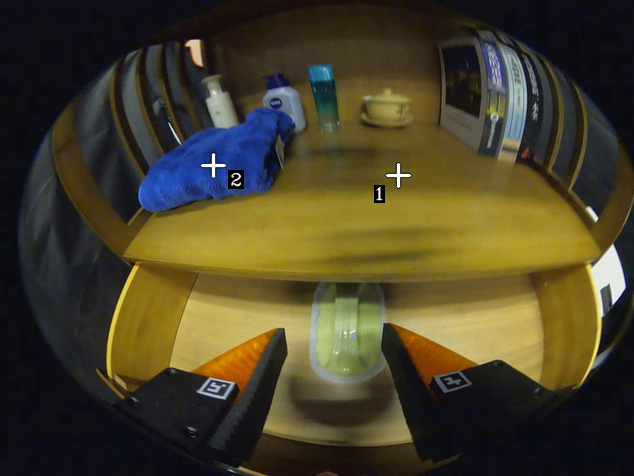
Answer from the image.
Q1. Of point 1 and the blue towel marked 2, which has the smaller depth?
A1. The blue towel marked 2

